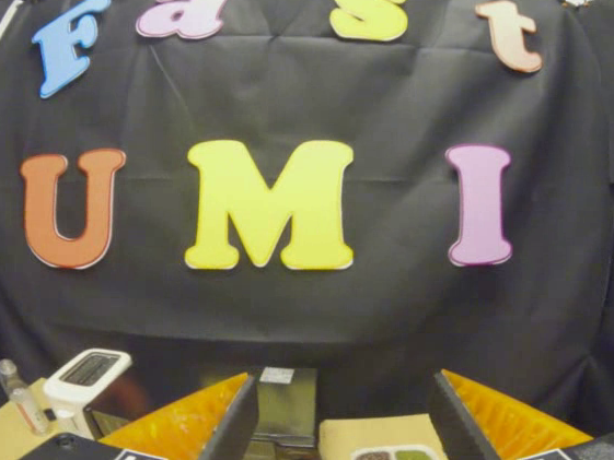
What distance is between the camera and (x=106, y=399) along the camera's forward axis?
409mm

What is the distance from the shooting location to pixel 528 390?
0.70m

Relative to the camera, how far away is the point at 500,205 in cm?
70.3

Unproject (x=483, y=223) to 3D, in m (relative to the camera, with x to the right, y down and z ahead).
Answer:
(0.382, -0.019, 0.702)

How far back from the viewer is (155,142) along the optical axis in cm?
72.1

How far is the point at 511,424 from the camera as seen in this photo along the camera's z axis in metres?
0.08

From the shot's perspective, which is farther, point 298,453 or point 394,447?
point 394,447

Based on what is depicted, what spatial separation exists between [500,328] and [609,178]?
57.4cm

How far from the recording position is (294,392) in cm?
48.7

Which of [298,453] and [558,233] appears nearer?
[298,453]

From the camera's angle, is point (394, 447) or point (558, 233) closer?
point (394, 447)

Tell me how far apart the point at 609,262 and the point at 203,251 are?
1.03 metres

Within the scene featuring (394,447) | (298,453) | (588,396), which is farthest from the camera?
(588,396)

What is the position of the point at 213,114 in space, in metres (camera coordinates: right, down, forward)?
(-0.212, -0.294, 0.726)

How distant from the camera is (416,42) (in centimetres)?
71.9

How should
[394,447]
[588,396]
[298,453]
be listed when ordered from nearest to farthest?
[298,453]
[394,447]
[588,396]

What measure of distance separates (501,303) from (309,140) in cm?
60.8

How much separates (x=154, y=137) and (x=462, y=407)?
2.633 feet

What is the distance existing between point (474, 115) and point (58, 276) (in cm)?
109.0

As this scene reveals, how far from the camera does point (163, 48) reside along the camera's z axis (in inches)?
28.09

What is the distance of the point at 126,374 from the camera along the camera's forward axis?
51.8cm

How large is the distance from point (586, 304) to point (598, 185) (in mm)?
372

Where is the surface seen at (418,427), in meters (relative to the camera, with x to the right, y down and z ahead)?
(0.221, 0.477, 0.600)
